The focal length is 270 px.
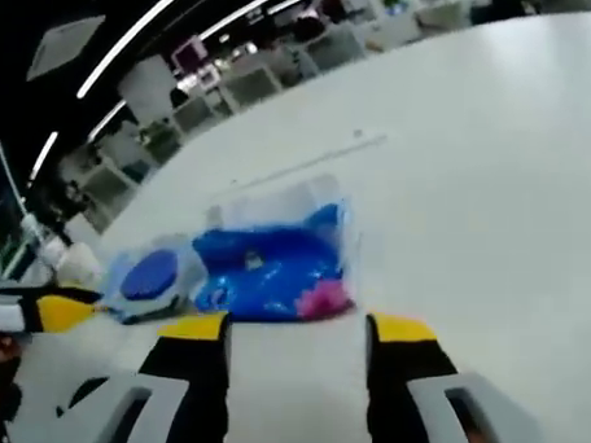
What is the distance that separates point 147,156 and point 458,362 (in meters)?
3.68

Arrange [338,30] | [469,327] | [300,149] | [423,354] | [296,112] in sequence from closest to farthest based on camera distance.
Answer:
[423,354] < [469,327] < [300,149] < [296,112] < [338,30]

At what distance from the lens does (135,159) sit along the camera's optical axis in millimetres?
3081

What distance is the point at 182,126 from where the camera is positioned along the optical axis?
2.58 metres

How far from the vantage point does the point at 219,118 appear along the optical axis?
2.63 meters

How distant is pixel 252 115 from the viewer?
792 millimetres

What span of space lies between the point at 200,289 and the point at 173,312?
2.11 inches

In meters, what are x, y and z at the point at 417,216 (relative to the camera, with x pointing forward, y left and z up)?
(0.191, -0.091, 0.002)

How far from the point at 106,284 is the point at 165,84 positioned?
209.27 inches

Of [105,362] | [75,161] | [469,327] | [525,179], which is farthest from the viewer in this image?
[75,161]

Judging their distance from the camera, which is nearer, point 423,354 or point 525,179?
point 423,354

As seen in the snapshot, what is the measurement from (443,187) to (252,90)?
230.2 centimetres

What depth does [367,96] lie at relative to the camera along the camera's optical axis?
0.44 m

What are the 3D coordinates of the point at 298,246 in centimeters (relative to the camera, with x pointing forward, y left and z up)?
(20.1, -0.2, -1.9)

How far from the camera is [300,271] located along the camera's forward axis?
190mm

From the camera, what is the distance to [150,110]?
4442 millimetres

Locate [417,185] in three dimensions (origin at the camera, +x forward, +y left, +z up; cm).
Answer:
(21.6, -10.4, 2.9)

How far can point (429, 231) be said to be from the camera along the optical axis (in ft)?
0.58

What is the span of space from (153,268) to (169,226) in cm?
13.5

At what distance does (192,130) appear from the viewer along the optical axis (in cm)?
262.1

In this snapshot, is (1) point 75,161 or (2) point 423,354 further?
(1) point 75,161

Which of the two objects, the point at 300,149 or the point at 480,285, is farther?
the point at 300,149

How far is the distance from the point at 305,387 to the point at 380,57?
801mm
